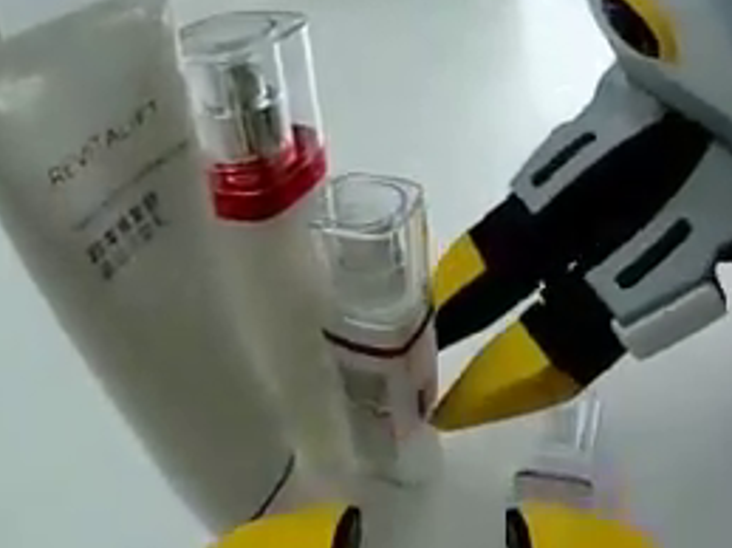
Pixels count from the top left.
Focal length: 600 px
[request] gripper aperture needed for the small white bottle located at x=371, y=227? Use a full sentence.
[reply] Edge to edge, the small white bottle located at x=371, y=227 spans 0.031 m.
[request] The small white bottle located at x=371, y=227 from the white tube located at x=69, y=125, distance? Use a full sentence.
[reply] The 3D distance between the small white bottle located at x=371, y=227 and the white tube located at x=69, y=125 comes to 0.079 m.
